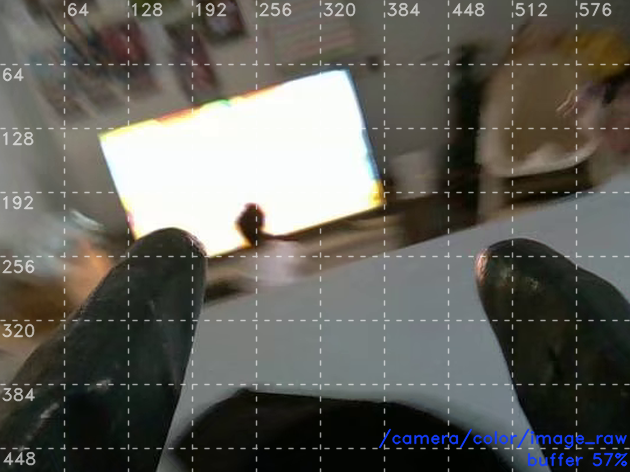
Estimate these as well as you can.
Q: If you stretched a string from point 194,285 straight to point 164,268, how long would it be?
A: 10 millimetres.
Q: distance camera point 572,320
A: 72 millimetres.
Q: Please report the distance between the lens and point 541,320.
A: 80 millimetres.
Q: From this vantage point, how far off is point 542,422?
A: 81 millimetres.
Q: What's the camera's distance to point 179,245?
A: 88 millimetres.
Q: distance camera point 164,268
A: 80 millimetres.
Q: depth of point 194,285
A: 89 millimetres.
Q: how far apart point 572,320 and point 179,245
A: 67 millimetres.
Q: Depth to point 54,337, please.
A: 64 millimetres.
